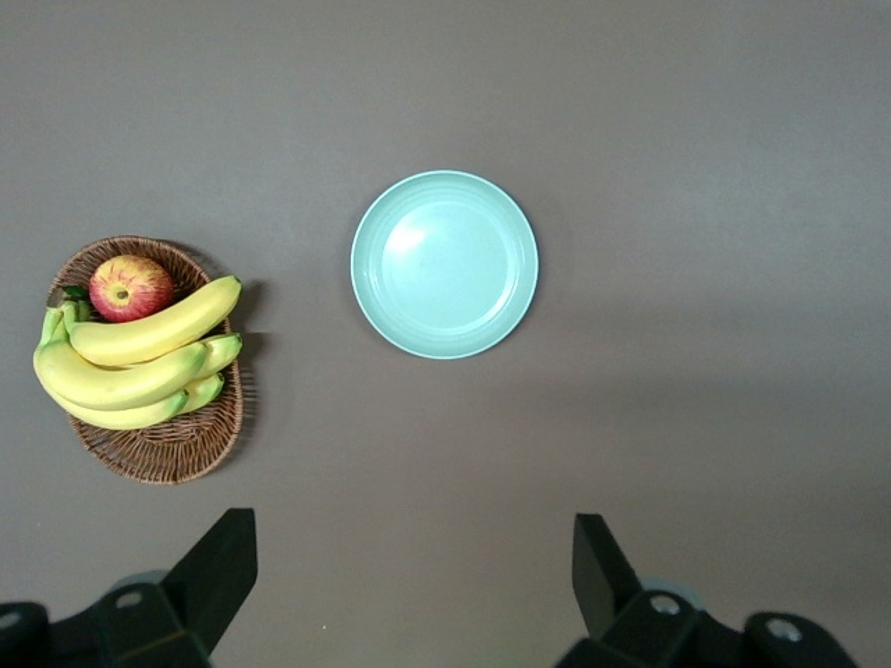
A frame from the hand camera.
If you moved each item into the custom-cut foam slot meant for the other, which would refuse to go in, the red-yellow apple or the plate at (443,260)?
The plate
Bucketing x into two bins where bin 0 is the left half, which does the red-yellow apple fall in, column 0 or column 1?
Column 0
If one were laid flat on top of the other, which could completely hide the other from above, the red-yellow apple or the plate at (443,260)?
The plate
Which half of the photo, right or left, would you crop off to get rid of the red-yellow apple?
Left
